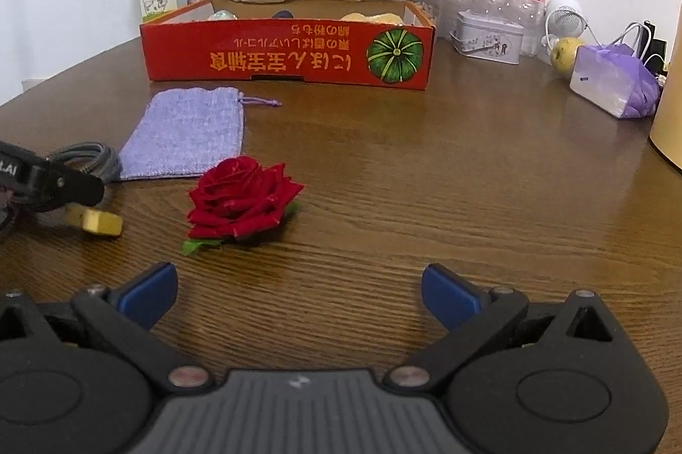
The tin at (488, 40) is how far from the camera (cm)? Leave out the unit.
49.6
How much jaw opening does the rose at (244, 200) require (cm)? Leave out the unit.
5.8
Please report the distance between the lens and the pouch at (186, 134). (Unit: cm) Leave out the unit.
28.9
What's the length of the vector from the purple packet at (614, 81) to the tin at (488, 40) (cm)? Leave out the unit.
21.0
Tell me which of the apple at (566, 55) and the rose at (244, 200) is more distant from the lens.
apple
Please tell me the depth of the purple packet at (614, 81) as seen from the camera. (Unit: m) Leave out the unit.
0.341
